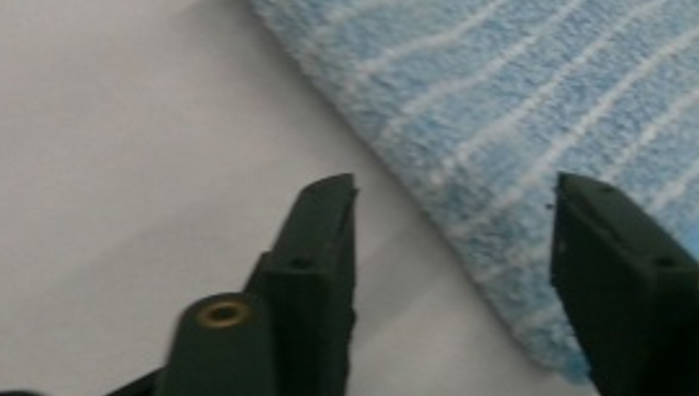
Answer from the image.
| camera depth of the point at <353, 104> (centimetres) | 14.2 |
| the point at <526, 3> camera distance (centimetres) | 17.4 |
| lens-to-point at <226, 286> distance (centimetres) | 13.3 |
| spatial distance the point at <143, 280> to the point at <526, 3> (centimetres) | 13.8 |
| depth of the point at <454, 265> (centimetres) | 14.0 |
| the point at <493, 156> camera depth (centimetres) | 14.3 |
